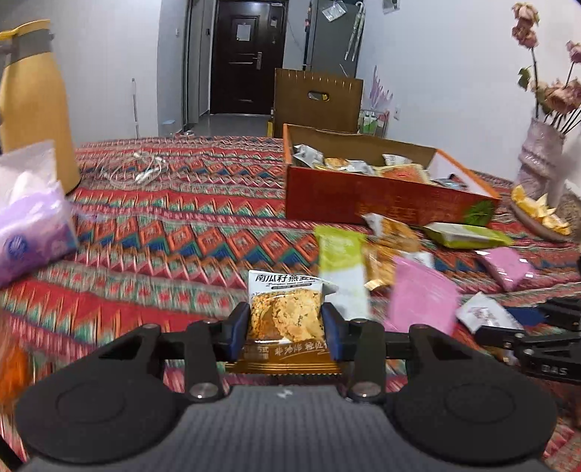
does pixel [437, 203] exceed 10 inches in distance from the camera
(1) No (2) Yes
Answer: 2
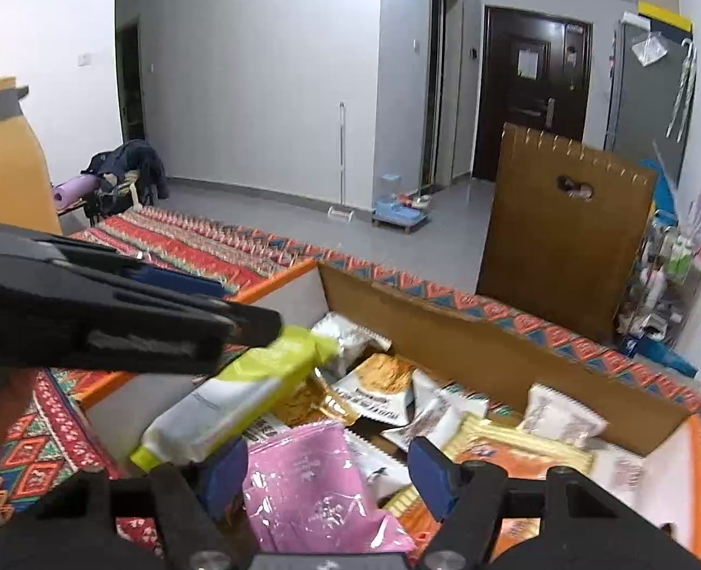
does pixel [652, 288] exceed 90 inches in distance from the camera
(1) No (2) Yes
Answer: 1
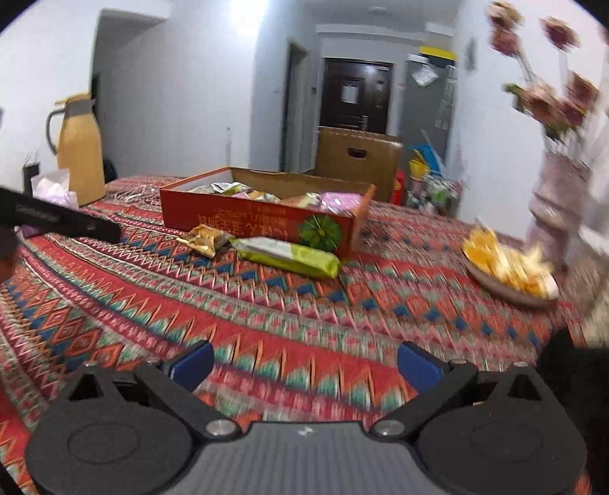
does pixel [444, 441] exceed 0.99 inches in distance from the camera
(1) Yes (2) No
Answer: 1
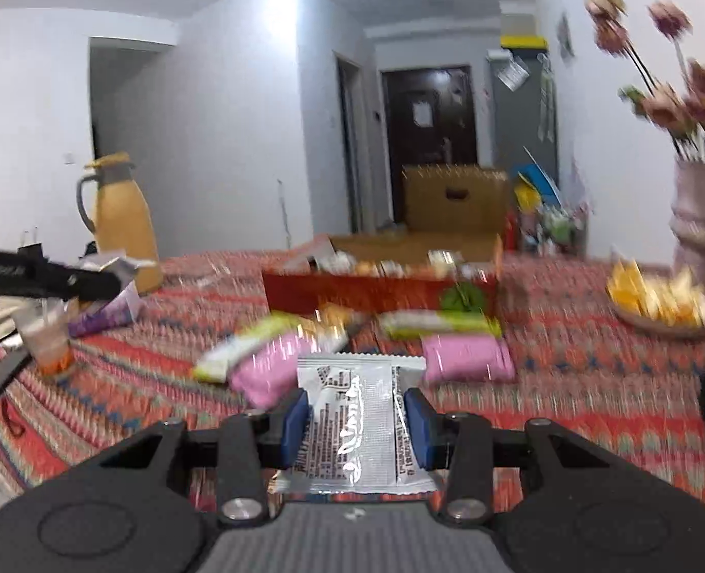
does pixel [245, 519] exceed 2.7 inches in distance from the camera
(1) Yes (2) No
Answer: 2
